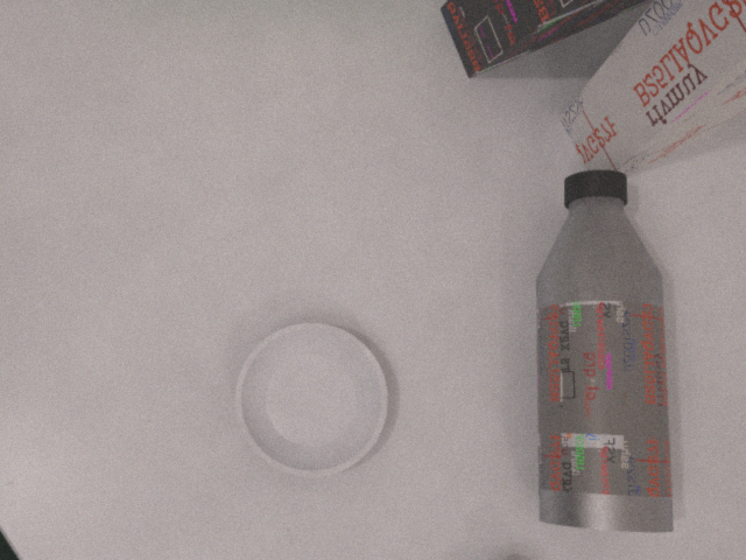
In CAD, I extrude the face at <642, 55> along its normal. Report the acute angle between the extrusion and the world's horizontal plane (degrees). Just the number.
0

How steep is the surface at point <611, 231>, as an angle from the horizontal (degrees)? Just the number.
26

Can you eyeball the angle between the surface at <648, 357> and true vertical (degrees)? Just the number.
65

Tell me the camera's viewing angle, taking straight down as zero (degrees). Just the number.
13

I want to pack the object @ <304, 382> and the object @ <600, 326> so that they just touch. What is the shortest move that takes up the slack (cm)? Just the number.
7.2

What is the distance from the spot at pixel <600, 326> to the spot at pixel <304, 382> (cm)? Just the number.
14.6

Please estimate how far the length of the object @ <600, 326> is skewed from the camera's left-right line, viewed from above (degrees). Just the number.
88

